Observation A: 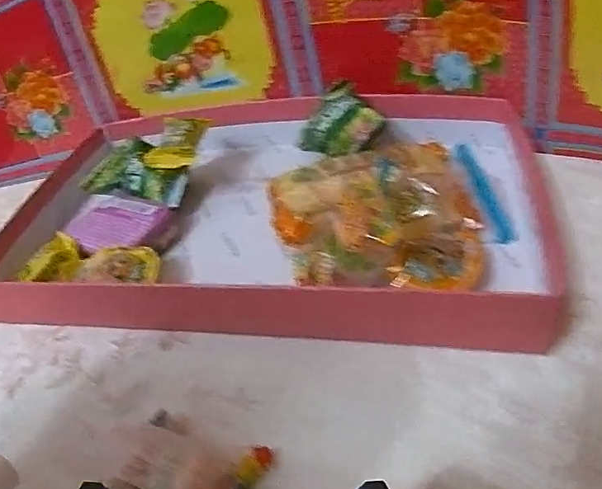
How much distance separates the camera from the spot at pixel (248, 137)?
About 33.9 centimeters.

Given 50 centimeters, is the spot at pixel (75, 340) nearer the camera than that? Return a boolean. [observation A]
True

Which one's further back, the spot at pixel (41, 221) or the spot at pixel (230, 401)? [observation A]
The spot at pixel (41, 221).

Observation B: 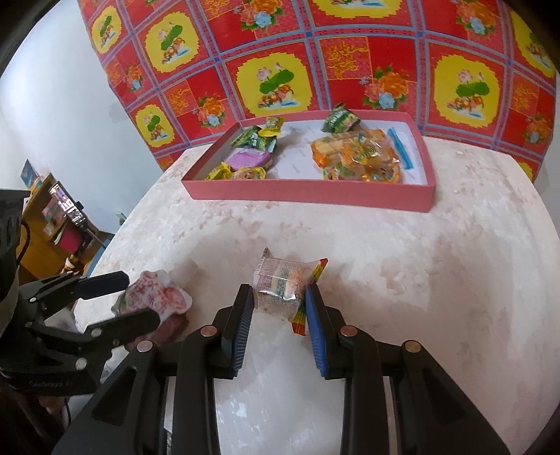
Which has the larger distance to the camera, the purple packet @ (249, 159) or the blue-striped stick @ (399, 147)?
The purple packet.

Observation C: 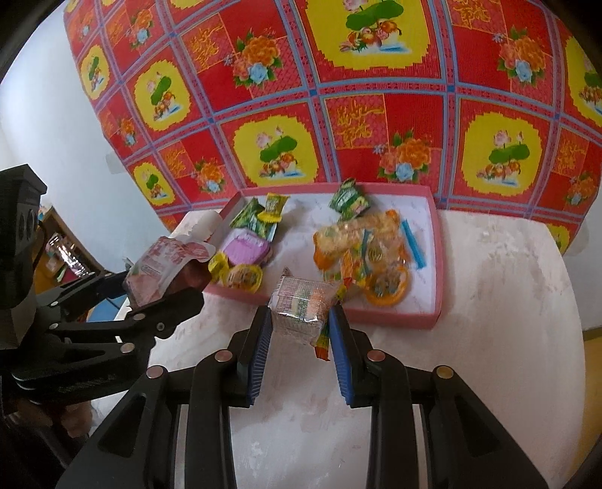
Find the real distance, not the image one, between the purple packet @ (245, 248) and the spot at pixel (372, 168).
About 18.3 centimeters.

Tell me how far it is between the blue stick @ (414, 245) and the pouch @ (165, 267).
About 21.5 centimeters.

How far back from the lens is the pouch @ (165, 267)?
About 13.5 centimeters.

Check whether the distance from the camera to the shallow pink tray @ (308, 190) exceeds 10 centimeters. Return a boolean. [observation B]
True

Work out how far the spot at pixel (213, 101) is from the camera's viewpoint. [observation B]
About 31.2 centimeters.

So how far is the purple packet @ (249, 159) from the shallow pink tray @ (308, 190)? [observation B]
About 10.5 centimeters.

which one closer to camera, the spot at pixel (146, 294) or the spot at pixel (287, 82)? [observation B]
The spot at pixel (146, 294).

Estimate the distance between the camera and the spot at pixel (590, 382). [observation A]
About 16.5 centimeters.

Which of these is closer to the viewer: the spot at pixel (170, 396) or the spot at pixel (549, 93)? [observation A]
The spot at pixel (170, 396).

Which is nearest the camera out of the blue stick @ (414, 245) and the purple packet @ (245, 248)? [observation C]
The blue stick.

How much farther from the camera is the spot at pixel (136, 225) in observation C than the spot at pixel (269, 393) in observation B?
47.5 centimeters.

